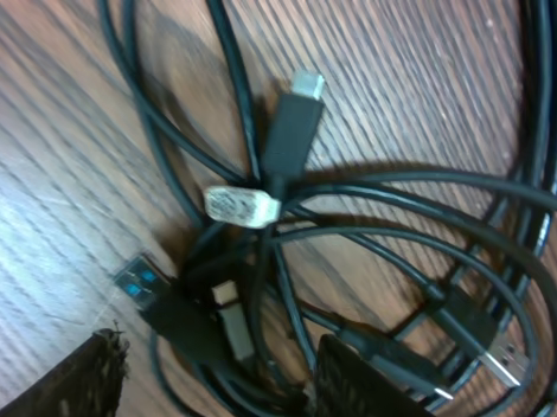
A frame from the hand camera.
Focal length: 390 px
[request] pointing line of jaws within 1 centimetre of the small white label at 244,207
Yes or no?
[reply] no
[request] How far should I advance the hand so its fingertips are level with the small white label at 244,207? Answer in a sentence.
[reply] Depth-wise, along the approach, the small white label at 244,207 lies in front of the fingers by 3.1 centimetres.
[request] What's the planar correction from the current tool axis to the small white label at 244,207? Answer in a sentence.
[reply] The in-plane displacement from the gripper axis to the small white label at 244,207 amounts to 0.6 centimetres right and 2.5 centimetres up.
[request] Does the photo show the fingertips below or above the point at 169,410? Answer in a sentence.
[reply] The fingertips appear above the point at 169,410 in the photo.
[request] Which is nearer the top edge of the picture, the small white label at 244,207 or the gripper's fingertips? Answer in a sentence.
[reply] The small white label at 244,207 is closer to the top edge than the gripper's fingertips.
